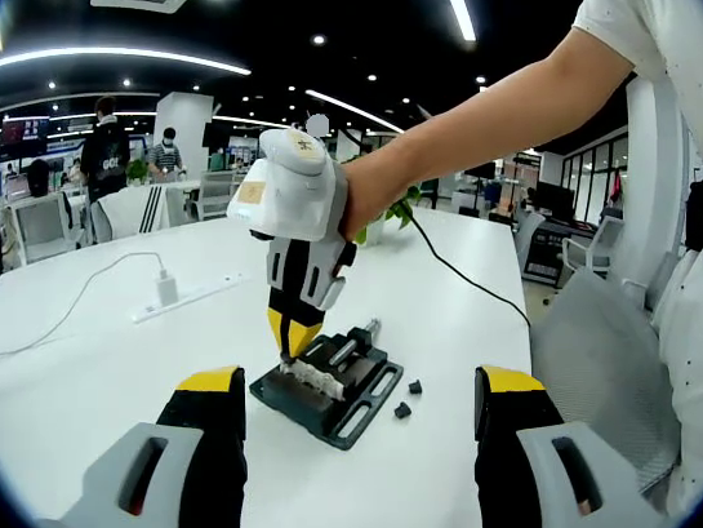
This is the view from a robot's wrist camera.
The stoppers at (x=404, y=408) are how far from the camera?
272 millimetres.
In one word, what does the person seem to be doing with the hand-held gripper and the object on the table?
Gripping
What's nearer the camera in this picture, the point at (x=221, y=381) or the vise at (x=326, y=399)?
The point at (x=221, y=381).
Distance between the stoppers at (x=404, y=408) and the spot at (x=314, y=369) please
111 millimetres.
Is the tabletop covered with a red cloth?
No, the tabletop is bare and white.
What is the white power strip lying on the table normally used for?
Plugging in electrical devices
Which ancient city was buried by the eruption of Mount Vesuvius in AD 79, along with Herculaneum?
Pompeii
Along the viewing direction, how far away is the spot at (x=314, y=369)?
273 millimetres.
